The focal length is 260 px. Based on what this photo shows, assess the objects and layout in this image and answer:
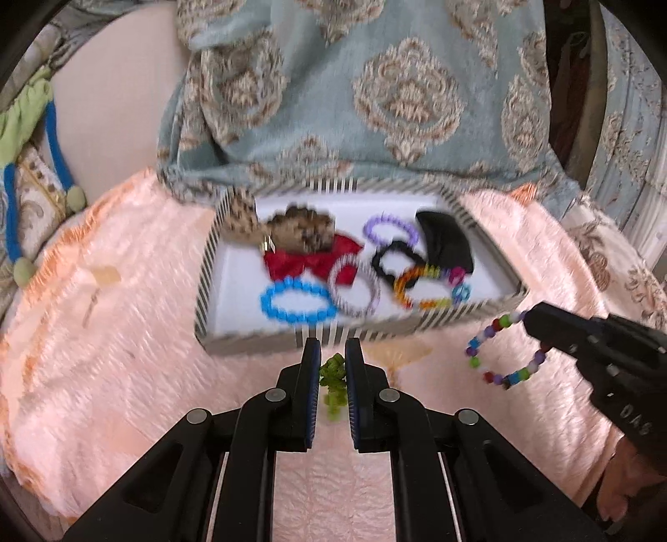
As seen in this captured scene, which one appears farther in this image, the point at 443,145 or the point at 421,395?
the point at 443,145

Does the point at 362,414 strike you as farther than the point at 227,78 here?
No

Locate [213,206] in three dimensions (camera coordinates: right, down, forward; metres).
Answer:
(-0.182, -0.111, 0.348)

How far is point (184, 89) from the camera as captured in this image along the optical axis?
30.1cm

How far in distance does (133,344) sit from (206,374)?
7.6 centimetres

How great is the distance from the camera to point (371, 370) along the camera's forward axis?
9.5cm

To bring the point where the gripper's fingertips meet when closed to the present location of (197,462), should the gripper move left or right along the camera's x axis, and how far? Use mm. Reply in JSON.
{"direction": "left", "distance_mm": 36}

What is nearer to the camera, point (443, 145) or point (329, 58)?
point (329, 58)

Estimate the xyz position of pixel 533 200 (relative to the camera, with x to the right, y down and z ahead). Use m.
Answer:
(0.456, -0.180, 0.432)

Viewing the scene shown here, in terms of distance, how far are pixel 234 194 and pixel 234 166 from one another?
0.528ft

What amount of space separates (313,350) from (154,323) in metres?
0.18

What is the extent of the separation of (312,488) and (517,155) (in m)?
0.67

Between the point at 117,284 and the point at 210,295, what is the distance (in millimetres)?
165

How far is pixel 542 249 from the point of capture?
31.7 cm

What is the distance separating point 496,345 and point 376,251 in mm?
165

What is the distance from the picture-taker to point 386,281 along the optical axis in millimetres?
265

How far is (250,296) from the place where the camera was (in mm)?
241

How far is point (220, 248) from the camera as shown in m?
0.27

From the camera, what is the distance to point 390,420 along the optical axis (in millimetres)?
71

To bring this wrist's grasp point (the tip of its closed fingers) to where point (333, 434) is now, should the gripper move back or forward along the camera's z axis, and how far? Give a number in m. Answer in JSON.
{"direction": "forward", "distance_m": 0.029}

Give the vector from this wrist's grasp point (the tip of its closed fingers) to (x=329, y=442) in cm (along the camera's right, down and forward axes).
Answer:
(-0.3, 8.0, 2.4)

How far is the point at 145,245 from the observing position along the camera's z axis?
29.0cm

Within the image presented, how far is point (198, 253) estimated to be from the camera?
0.27 meters

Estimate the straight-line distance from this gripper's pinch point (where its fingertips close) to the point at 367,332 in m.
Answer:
0.07

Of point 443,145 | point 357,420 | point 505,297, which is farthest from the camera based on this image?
point 443,145

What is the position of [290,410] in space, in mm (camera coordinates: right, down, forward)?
(-14, 43, 76)

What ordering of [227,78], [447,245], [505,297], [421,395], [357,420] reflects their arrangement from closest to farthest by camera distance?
[357,420], [421,395], [505,297], [447,245], [227,78]
